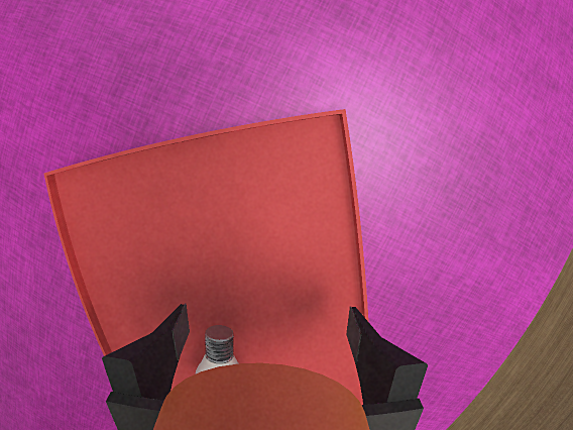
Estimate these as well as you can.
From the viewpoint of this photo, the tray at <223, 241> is 184 millimetres away.
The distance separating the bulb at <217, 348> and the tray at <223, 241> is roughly 61 millimetres.
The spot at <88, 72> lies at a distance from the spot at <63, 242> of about 106 millimetres.
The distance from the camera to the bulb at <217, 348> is 174 millimetres.
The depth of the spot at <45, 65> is 159 millimetres.
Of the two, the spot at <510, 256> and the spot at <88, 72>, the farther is the spot at <510, 256>.
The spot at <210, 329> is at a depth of 182 millimetres.
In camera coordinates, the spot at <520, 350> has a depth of 1028 millimetres.
